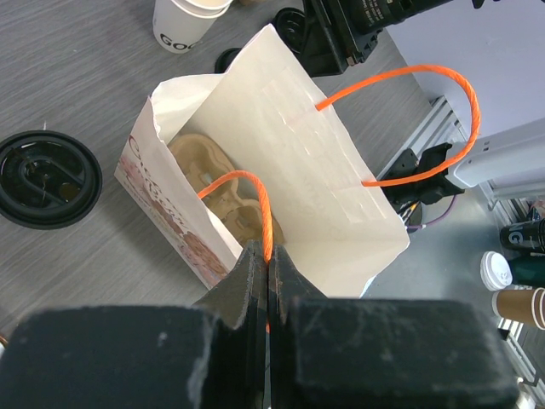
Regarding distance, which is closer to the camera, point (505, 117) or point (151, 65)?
point (151, 65)

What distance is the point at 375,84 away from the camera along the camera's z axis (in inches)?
27.33

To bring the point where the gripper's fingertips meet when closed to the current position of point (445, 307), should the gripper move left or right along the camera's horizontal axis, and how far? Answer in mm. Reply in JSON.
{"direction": "right", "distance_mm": 21}

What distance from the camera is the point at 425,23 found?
723 millimetres

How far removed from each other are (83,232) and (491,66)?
0.824 m

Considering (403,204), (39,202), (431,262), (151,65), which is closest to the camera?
(39,202)

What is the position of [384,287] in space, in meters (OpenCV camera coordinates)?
(0.211, 0.154, 0.633)

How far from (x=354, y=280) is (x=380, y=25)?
247mm

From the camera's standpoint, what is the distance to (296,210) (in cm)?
37.1

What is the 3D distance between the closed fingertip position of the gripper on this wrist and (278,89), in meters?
0.160

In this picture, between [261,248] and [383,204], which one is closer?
[261,248]

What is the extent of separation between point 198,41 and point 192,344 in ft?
1.817

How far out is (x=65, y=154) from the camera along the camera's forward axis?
11.66 inches

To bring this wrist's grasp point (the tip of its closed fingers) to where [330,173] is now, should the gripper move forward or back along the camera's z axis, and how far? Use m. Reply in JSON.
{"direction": "forward", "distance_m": 0.149}

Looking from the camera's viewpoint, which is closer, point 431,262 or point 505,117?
point 431,262

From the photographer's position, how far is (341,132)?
265 mm

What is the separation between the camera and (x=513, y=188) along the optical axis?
2.777ft

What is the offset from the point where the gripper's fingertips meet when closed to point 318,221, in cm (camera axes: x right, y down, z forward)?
(5.2, -0.2, 20.5)

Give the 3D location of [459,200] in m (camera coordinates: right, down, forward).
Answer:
(0.441, -0.013, 0.787)

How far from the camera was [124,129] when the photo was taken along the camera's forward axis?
0.436 m

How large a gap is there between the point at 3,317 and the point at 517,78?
947mm

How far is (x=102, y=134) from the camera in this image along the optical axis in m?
0.424

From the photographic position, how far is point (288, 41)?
56.3cm

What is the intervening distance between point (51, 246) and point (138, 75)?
0.814 ft

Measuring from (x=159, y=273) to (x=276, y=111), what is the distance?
27.5cm

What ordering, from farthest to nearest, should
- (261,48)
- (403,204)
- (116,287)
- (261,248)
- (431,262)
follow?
(431,262)
(403,204)
(116,287)
(261,48)
(261,248)

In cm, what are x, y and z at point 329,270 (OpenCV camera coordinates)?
(5.5, 6.2, 32.5)
